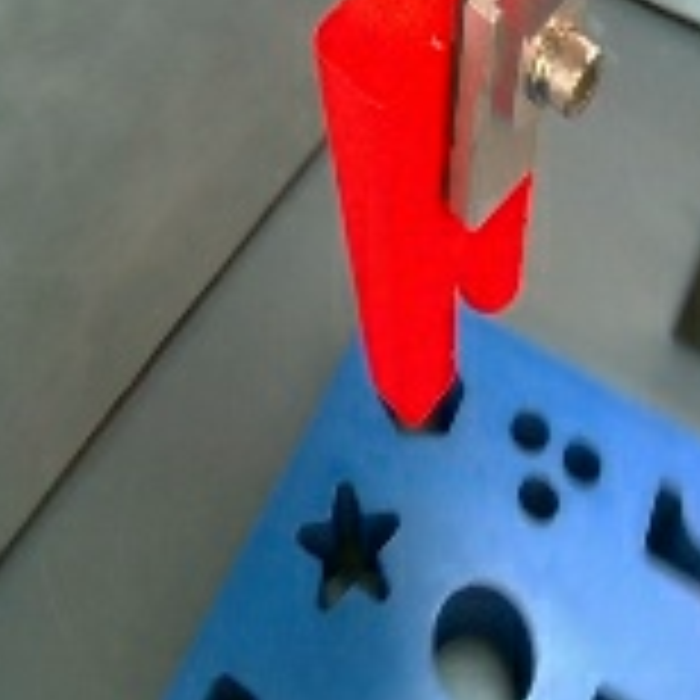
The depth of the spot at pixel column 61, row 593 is 36.5 centimeters.
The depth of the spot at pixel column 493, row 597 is 31.3 centimeters.
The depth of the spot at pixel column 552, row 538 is 31.4 centimeters.
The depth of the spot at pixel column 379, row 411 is 34.5 centimeters.
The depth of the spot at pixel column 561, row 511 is 31.9 centimeters.
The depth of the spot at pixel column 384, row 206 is 13.5 centimeters.
